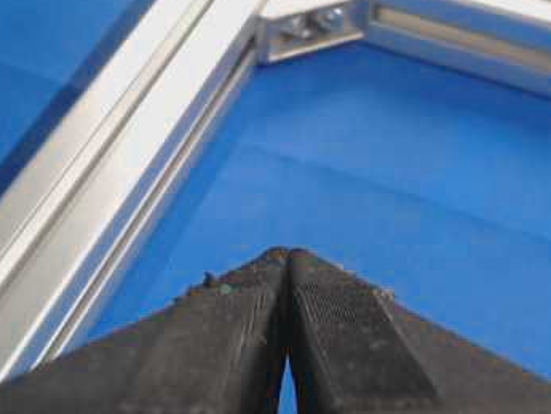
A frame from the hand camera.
Input: Is the point at column 15, row 278 nearer the camera than the point at column 64, row 11, or is it the reverse? Tell me briefly.
Output: Going with the point at column 15, row 278.
Input: How much distance separates the camera from the point at column 241, row 154? In meters, please. Tell me briefly.
Output: Around 0.312 meters.
Input: From where this photo was taken, how far away is the point at column 109, row 149? In meters, please. Tell me briefly.
Output: That's 0.269 meters.
Input: Estimate depth: the point at column 189, row 138. In meters, please. Tell me briefly.
Output: 0.299 meters or so.
Input: Any idea how far the point at column 395, row 282 is from the point at column 241, row 154? In meters, please. Tell me briefly.
Output: ~0.064 meters
Input: what's the real distance the point at column 189, row 138 to the point at column 109, row 149
In meters, please. Tell me briefly.
Output: About 0.036 meters, straight-line.
